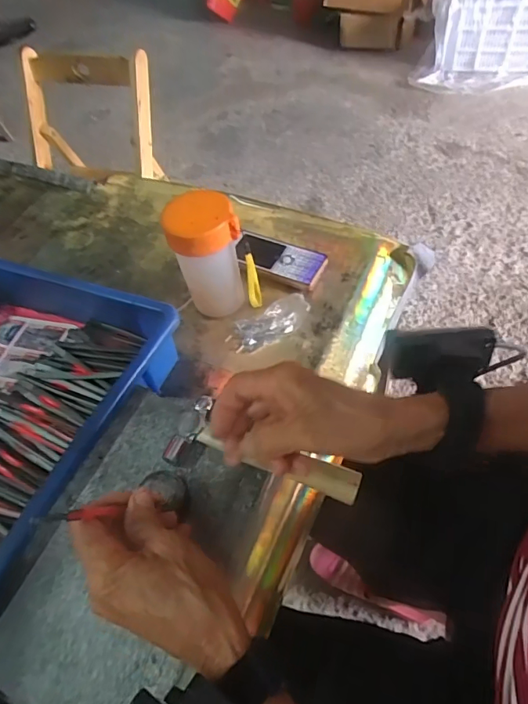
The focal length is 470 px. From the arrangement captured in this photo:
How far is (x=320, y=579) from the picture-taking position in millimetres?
867

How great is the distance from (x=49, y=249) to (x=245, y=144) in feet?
4.191

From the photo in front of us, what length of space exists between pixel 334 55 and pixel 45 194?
73.93 inches

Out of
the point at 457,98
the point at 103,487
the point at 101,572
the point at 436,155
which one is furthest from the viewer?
the point at 457,98

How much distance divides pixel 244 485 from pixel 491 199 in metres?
1.384

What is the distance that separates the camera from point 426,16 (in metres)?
1.953

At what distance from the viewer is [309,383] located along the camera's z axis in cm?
28.7

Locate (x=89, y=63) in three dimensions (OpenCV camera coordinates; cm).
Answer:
(-38.1, -63.2, 101.6)

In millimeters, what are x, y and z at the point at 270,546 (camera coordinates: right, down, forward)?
(6, 166, 403)

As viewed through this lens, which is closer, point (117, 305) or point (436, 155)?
point (117, 305)

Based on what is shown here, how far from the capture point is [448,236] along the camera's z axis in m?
1.345

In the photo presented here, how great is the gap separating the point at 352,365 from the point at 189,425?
0.691 ft

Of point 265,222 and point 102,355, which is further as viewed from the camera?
point 265,222

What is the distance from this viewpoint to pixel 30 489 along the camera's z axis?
0.405 meters

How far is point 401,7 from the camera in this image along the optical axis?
202.2 centimetres

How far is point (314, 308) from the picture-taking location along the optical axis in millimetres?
540

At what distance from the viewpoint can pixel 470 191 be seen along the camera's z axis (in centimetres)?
145.1

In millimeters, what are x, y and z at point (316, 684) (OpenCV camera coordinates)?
(45, 287, 409)

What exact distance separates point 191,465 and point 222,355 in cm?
15.9

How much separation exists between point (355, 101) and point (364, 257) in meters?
1.565

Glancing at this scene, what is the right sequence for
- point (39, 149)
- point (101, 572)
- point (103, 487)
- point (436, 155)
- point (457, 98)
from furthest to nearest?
point (457, 98) → point (436, 155) → point (39, 149) → point (103, 487) → point (101, 572)

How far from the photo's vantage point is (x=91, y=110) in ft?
6.149

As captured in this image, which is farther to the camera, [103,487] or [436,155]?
[436,155]
